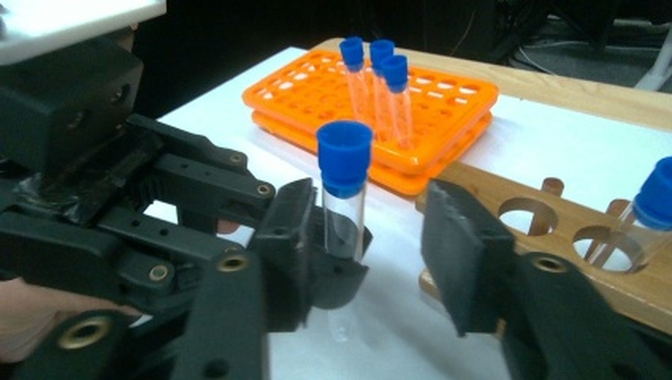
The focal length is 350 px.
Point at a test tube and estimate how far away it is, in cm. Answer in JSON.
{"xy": [344, 136], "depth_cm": 10.0}
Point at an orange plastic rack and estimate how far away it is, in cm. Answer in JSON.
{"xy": [297, 98], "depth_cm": 35.2}
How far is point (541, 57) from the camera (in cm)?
163.2
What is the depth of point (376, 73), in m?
0.230
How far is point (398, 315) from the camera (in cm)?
21.4
